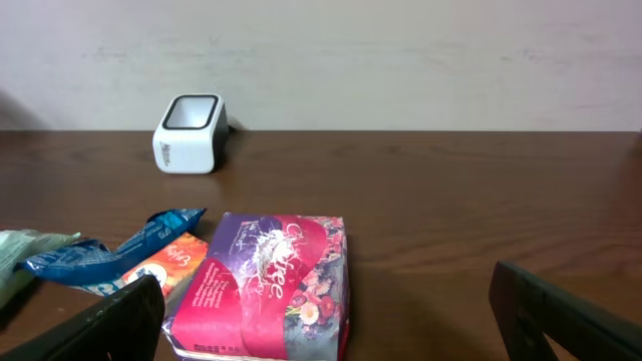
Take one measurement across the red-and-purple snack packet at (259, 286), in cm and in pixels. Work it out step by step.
Actual size ≈ 11.5 cm
Endpoints: (190, 286), (347, 287)
Size in the image = sqrt((347 - 190)^2 + (287 - 286)^2) = 157 px
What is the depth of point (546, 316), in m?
0.073
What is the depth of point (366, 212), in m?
0.397
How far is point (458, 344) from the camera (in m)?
0.252
